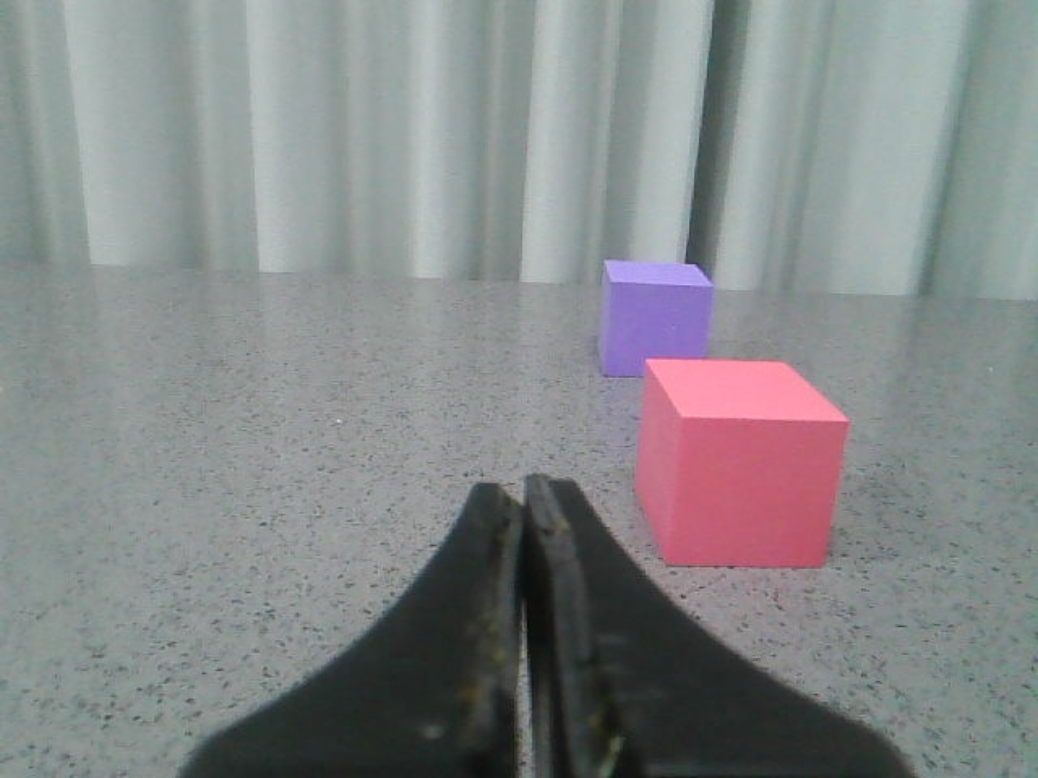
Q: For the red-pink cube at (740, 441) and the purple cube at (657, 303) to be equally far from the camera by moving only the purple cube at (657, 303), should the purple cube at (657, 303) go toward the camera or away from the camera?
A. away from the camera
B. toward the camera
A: B.
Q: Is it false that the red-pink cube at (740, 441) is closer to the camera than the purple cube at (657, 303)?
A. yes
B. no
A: B.
